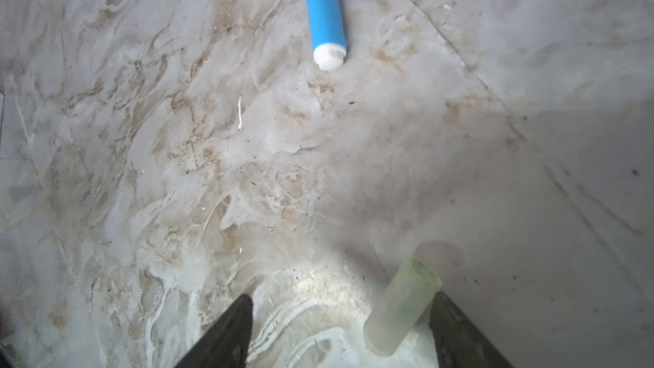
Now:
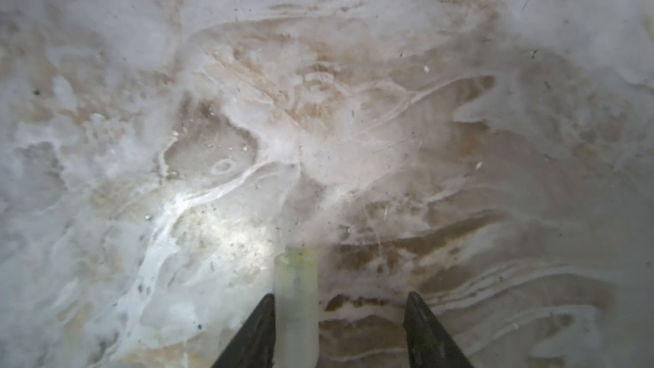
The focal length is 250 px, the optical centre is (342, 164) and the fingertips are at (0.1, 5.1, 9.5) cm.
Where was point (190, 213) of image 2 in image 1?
[153, 327]
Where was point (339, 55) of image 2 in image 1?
[174, 222]
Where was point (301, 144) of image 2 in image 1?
[175, 275]
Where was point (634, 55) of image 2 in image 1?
[288, 134]
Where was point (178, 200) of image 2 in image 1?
[148, 322]
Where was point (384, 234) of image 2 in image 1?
[216, 312]
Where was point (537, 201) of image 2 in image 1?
[275, 259]
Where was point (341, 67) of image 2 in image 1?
[176, 228]
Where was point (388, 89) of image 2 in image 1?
[194, 228]
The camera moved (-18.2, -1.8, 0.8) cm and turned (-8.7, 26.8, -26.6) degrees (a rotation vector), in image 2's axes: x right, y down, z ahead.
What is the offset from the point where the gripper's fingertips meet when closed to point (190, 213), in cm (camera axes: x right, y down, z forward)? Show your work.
Match in image 1: (153, 327)
Lens distortion: small
Without the rotation = (153, 327) rotated by (8.7, -26.8, 26.6) degrees = (-244, 179)
Parallax in x = -244 - 190 = -434 px
Pixels from centre = -244 - 342 = -586 px
Depth = (focal length * move right - pixels from centre * move ahead) / parallax = (250 * (-18.2) - (-586) * 0.8) / (-434) = (-4550 - (-468.8)) / (-434) = -4081.2 / (-434) = 9.4 cm
Right of the camera = (x - centre x) * depth / focal length = (190 - 342) * 9.4 / 250 = -5.7 cm
Down from the camera = (y - centre y) * depth / focal length = (213 - 164) * 9.4 / 250 = 1.8 cm
Offset = (right, down, depth) - fingertips = (-5.7, 1.8, 9.4) - (0.1, 5.1, 9.5) = (-5.8, -3.3, -0.1) cm
Between the fingers? no
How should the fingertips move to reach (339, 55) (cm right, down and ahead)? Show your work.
Match in image 1: (174, 222)
Lens distortion: small
Without the rotation = (174, 222) rotated by (8.7, -26.8, 26.6) degrees = (-107, 32)
Parallax in x = -107 - 339 = -446 px
Pixels from centre = -107 - 342 = -449 px
Depth = (focal length * move right - pixels from centre * move ahead) / parallax = (250 * (-18.2) - (-449) * 0.8) / (-446) = (-4550 - (-359.2)) / (-446) = -4190.8 / (-446) = 9.4 cm
Right of the camera ≈ -0.1 cm
Down from the camera ≈ -3.8 cm
Offset = (right, down, depth) - fingertips = (-0.1, -3.8, 9.4) - (0.1, 5.1, 9.5) = (-0.2, -8.9, -0.1) cm
Between the fingers? no
